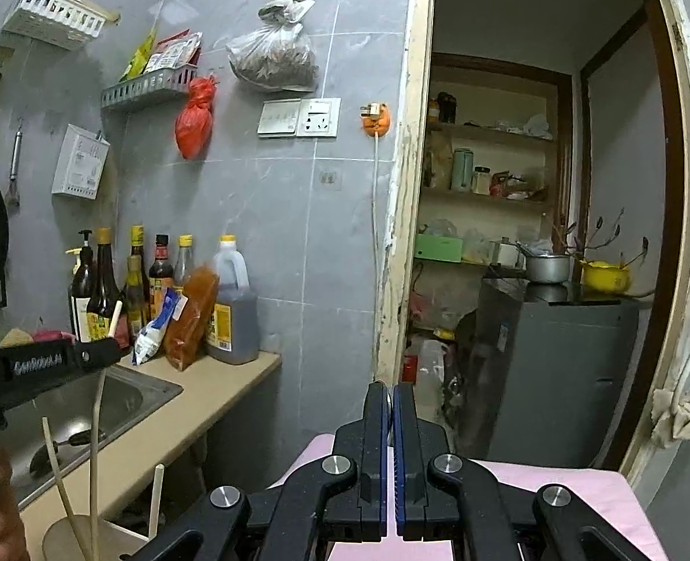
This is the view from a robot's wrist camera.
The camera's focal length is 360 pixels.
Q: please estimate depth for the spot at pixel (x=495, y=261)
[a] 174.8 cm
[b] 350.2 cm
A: a
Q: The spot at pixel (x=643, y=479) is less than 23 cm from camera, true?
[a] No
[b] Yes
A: a
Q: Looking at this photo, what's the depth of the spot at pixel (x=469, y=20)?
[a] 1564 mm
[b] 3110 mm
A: a
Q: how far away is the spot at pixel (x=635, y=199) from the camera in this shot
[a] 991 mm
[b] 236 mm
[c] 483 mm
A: a
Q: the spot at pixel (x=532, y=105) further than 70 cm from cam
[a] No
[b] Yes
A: b
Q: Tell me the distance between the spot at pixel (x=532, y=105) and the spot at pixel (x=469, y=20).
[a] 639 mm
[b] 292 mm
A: a
